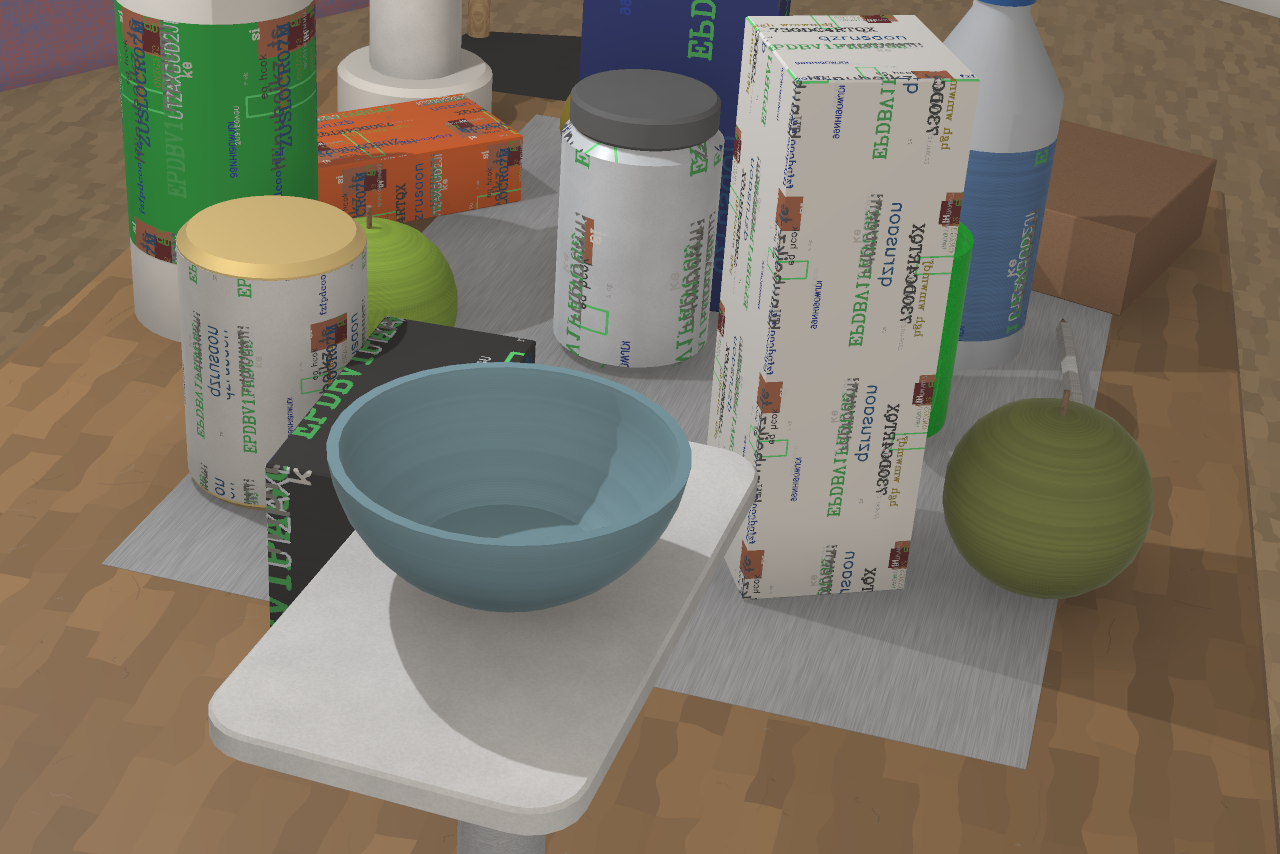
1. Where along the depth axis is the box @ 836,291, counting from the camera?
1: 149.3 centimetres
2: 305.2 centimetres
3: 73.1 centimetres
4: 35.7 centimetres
3: 73.1 centimetres
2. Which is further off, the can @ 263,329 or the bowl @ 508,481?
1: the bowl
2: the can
2: the can
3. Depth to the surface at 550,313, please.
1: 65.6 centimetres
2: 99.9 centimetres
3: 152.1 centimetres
2: 99.9 centimetres
